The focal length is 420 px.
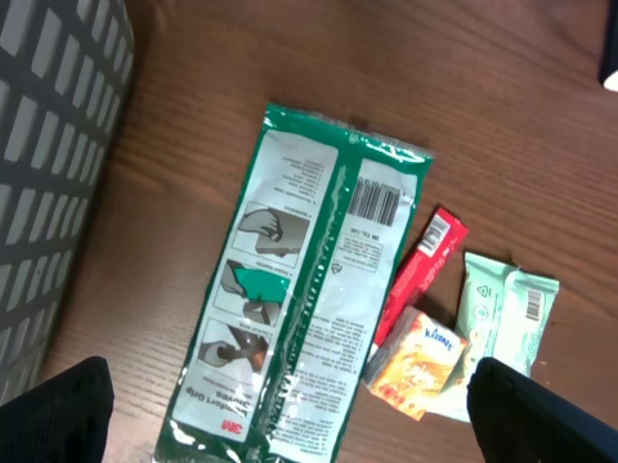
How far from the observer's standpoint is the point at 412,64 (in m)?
0.356

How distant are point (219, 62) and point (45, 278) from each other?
0.683ft

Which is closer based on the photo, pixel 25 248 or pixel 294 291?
pixel 25 248

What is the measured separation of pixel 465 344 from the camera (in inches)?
12.99

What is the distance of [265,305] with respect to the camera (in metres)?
0.319

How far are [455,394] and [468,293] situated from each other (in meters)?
0.079

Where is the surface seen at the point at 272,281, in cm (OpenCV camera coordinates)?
(-2.8, 3.8, 32.0)

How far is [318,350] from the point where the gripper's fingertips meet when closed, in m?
0.235

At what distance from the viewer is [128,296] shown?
0.323 metres

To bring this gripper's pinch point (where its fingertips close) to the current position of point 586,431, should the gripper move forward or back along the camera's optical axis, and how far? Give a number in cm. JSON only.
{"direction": "back", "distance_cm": 3.3}

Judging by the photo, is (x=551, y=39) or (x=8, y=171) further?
(x=551, y=39)

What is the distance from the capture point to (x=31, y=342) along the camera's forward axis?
9.84 inches

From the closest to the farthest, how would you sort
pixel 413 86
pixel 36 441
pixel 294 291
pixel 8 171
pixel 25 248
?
pixel 36 441
pixel 8 171
pixel 25 248
pixel 294 291
pixel 413 86

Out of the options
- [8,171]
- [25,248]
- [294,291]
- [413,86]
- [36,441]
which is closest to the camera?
[36,441]

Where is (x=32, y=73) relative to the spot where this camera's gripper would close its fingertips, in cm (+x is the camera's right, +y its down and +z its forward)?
(-10.2, -9.6, 6.2)

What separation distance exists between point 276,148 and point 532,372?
0.953 feet

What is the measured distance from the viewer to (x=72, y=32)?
18.1 cm

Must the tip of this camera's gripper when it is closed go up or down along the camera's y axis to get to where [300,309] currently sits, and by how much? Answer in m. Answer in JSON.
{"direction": "down", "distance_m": 0.026}

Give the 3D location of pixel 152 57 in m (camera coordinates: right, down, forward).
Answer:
(-0.125, -0.140, 0.328)

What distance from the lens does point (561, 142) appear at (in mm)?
373

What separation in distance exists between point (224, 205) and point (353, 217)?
10.3cm

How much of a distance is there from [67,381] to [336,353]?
0.263 m

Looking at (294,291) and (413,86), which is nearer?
(294,291)

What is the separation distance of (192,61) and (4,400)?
10.59 inches

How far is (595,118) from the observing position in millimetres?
378

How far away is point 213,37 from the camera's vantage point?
0.334 m

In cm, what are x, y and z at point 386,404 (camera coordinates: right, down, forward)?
(6.5, 14.4, 35.1)
